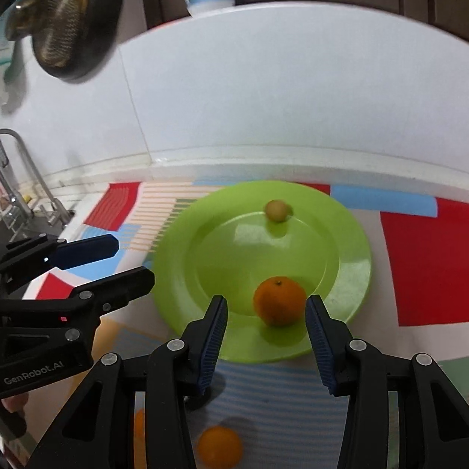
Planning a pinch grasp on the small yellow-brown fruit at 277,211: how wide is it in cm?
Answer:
About 2.9 cm.
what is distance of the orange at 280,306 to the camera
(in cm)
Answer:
About 16.3 cm.
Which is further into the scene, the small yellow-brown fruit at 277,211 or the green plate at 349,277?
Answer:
The small yellow-brown fruit.
